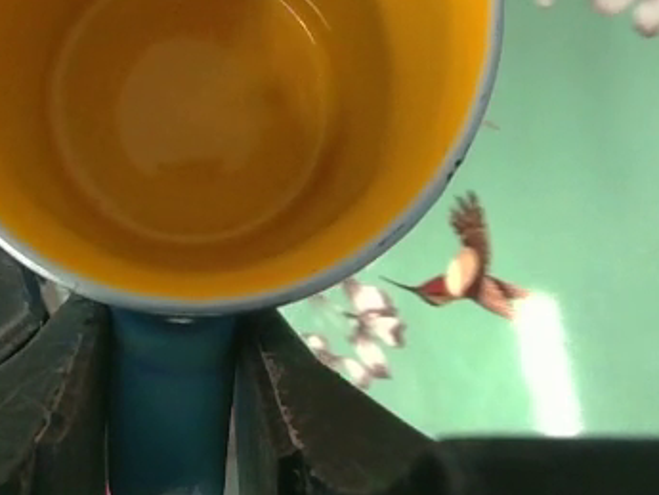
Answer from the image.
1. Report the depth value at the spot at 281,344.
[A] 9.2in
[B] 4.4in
[B]
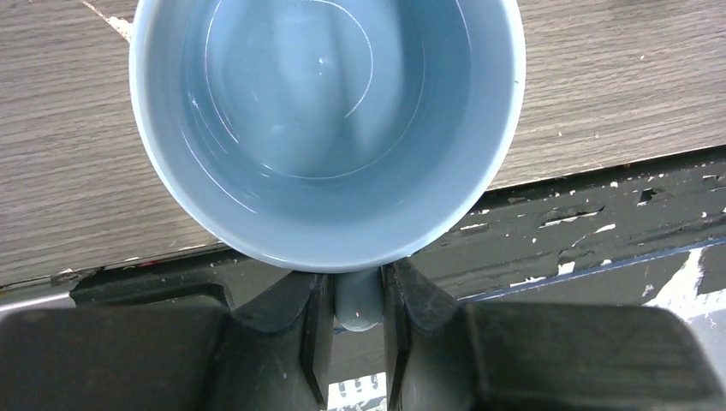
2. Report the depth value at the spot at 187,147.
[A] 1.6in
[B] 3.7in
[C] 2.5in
[B]
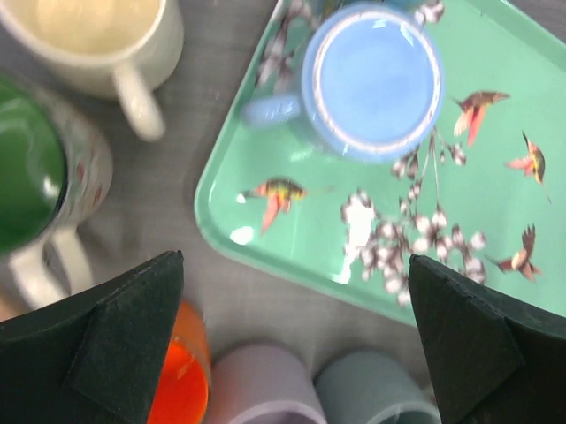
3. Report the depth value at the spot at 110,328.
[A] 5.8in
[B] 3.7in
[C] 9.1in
[B]
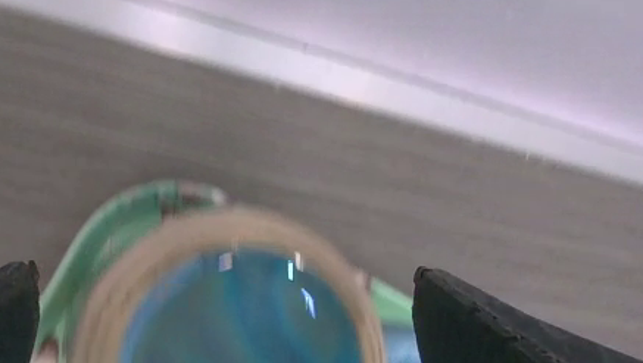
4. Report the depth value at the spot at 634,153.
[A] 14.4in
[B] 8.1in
[A]
